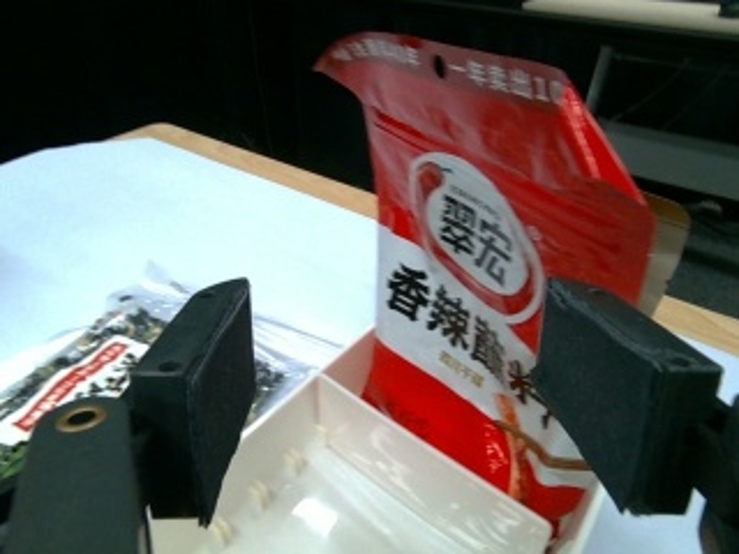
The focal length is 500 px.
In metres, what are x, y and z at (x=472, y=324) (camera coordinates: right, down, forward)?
(0.047, 0.022, 0.230)

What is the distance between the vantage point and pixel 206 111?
58.84 inches

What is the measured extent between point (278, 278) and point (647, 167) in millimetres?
1540

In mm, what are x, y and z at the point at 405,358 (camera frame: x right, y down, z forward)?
(19, 43, 266)

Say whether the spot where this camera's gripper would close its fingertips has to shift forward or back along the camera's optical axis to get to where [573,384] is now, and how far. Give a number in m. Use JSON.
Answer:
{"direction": "back", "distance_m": 0.024}

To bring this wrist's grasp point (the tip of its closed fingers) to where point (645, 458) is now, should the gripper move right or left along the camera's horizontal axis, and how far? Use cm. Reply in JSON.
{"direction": "right", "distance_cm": 3.4}

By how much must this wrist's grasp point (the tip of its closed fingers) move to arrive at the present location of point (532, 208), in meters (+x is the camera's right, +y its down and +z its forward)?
(0.045, -0.028, 0.045)

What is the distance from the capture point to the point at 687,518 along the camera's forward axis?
0.900 feet

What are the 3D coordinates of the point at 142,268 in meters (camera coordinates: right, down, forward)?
(-0.198, -0.007, 0.429)

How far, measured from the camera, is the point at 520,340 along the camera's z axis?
0.631ft

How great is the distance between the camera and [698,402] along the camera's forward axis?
2.73 inches

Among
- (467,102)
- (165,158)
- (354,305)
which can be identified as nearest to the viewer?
(467,102)

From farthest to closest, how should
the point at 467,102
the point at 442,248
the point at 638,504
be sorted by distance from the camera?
1. the point at 442,248
2. the point at 467,102
3. the point at 638,504

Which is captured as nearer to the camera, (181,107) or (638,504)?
(638,504)

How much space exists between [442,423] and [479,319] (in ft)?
0.200

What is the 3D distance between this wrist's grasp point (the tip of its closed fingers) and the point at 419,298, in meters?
0.146

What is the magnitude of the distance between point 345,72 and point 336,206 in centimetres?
30.9

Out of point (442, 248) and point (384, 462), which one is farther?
point (384, 462)

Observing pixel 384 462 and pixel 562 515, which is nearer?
pixel 562 515

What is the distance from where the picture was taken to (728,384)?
1.159 feet

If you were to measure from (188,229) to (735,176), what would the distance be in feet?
5.297

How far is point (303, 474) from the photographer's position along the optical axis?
0.277 metres

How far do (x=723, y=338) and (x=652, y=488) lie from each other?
0.417 metres

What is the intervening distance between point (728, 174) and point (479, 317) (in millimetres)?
1645

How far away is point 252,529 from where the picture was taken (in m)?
0.251

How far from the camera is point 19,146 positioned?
1.127 m

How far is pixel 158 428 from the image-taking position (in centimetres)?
6.7
